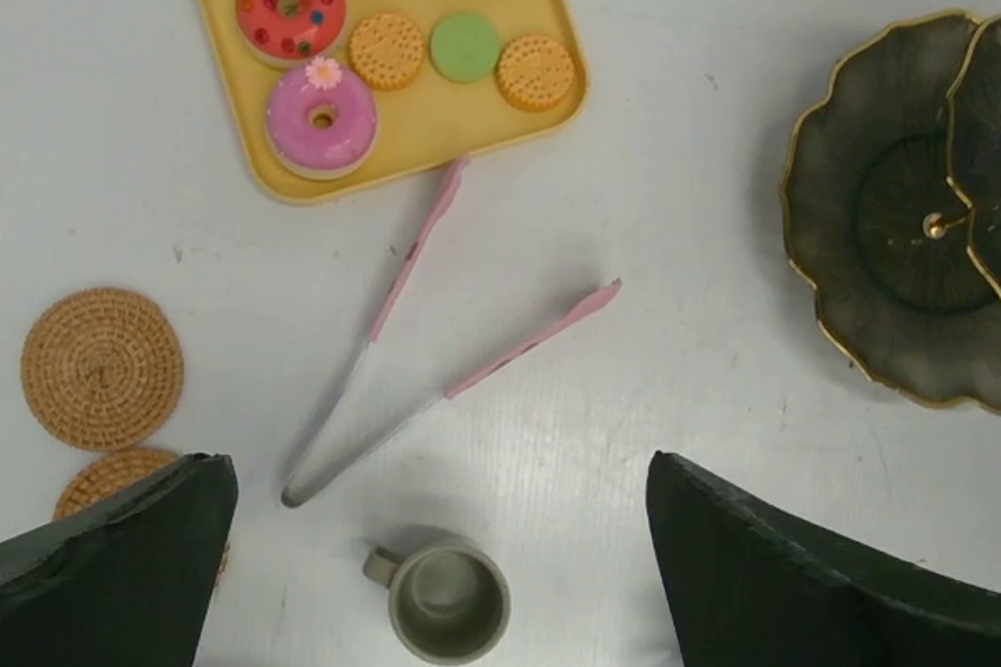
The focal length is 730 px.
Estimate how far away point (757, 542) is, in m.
0.096
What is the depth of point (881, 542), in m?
0.459
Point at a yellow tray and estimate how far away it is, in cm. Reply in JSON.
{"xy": [445, 119], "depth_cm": 46.0}
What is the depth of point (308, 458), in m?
0.449
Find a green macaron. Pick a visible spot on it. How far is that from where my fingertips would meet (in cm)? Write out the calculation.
Where the fingertips would meet: at (435, 467), depth: about 14.9 cm
Green macaron: at (465, 44), depth: about 45.5 cm
Forward = object depth - fingertip depth = 45.5 - 14.9 = 30.6 cm
Right of the fingertips: about 1.6 cm
Down from the fingertips: about -22.8 cm
Straight-line distance = sqrt(forward^2 + right^2 + down^2) = sqrt(30.6^2 + 1.6^2 + (-22.8)^2) = 38.2 cm
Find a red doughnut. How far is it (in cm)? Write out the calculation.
Location: (293, 12)
Edge pixels: (236, 18), (348, 18)
Size in pixels = 348 - 236 = 112 px
Actual size: about 6.8 cm
Distance = focal length * actual size / size in pixels = 730 * 6.8 / 112 = 44.3 cm
